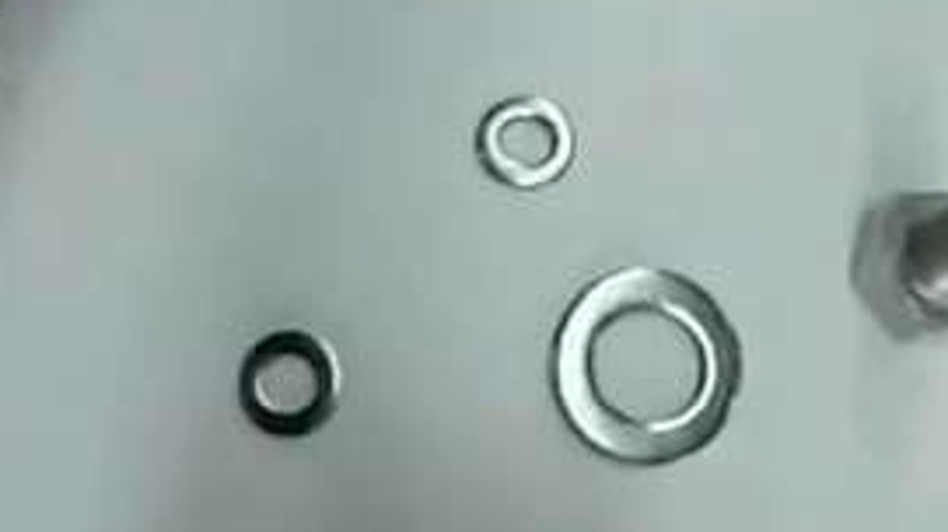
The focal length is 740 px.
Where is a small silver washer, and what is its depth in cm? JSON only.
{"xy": [505, 166], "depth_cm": 14.4}
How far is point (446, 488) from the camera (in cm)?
13.6
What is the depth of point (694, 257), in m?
0.141
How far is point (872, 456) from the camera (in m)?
0.135
